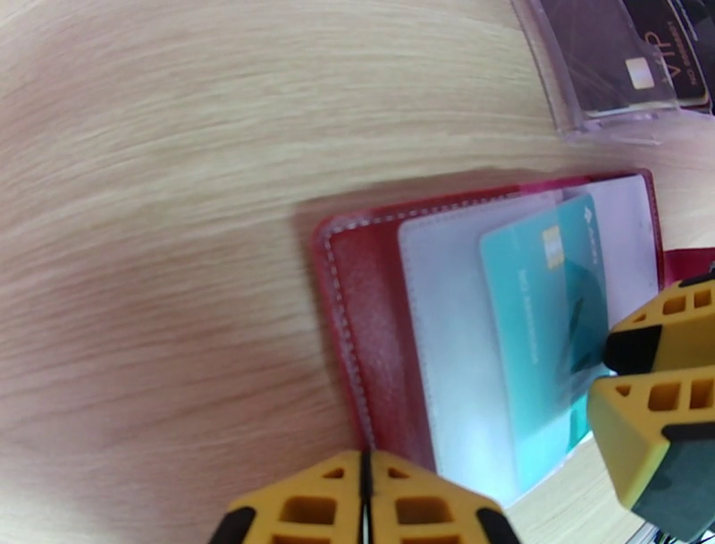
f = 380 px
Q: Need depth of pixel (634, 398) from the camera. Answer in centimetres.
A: In camera coordinates, pixel (634, 398) has a depth of 7.3 centimetres.
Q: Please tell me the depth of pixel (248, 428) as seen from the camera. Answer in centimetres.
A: The camera sees pixel (248, 428) at a depth of 8.3 centimetres.
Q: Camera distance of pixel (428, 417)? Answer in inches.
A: Seen from the camera, pixel (428, 417) lies at a depth of 3.6 inches.
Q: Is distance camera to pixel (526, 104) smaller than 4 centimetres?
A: no
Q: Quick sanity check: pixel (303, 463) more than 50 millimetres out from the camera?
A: yes
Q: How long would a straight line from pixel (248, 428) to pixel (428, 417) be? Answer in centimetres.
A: distance from pixel (248, 428) to pixel (428, 417) is roughly 4.6 centimetres
